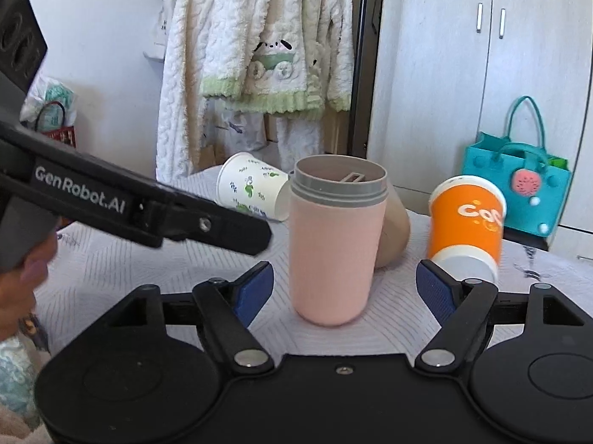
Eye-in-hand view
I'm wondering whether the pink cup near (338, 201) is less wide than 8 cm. yes
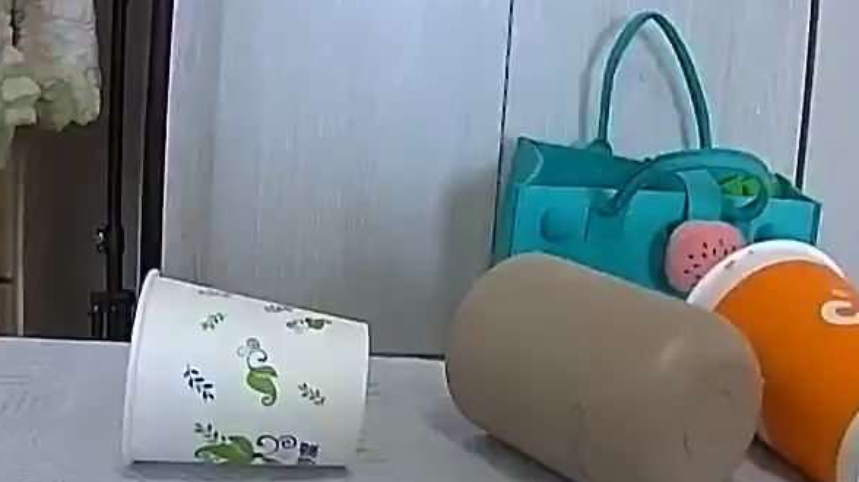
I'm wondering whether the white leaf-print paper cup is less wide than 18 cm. yes
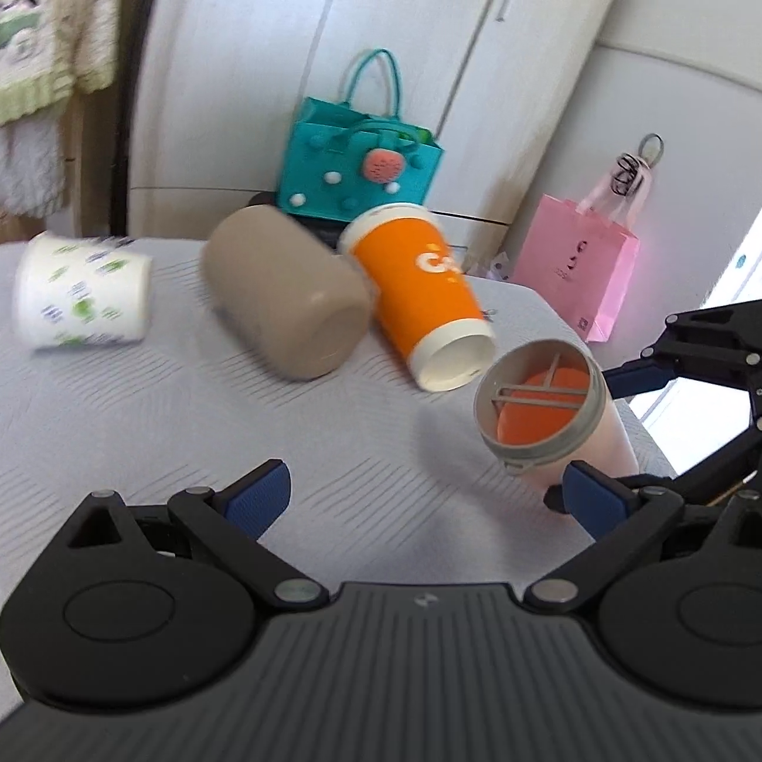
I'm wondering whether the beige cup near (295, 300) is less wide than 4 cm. no
